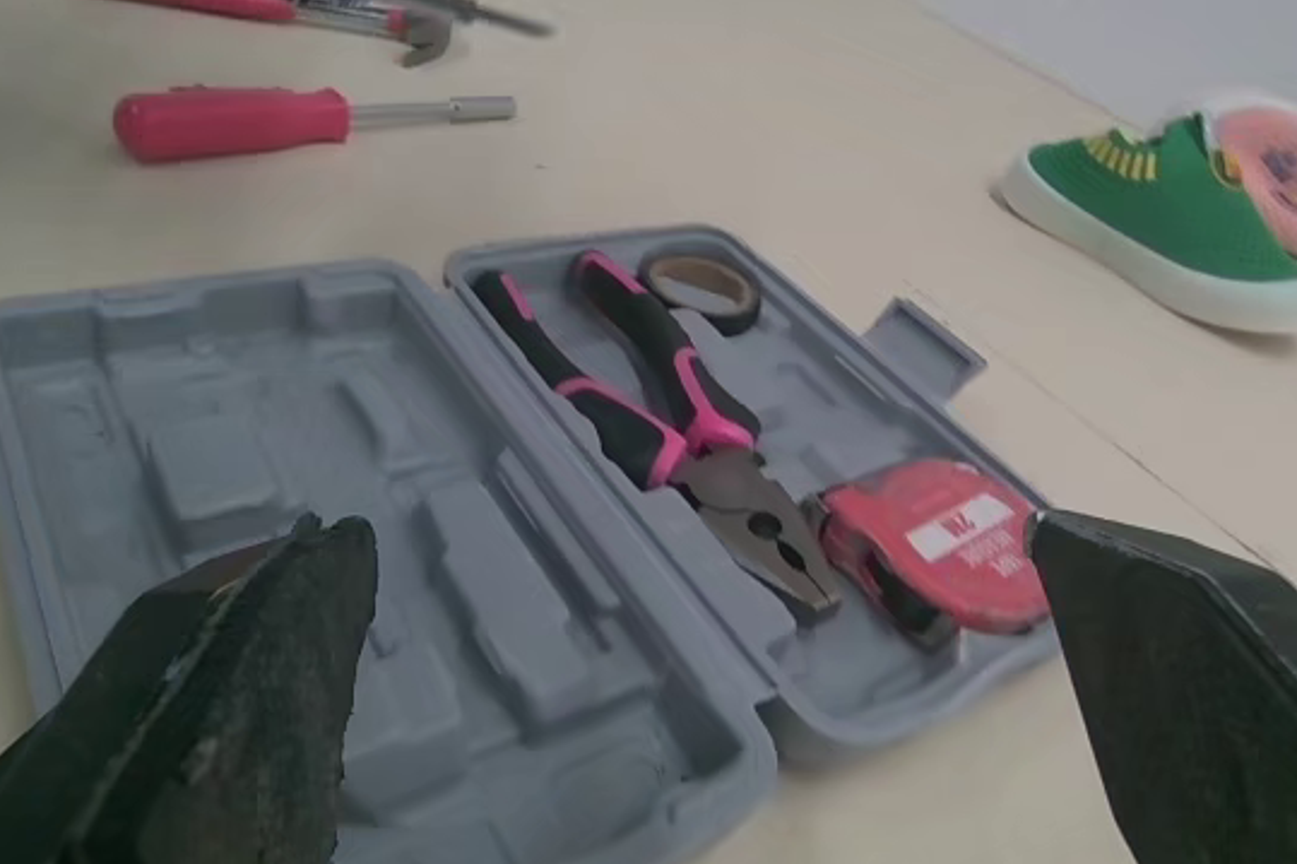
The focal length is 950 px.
Question: Quick check: width of the red handle at (179, 123)? Report lengths in cm. Round it. Just the number.
Answer: 2

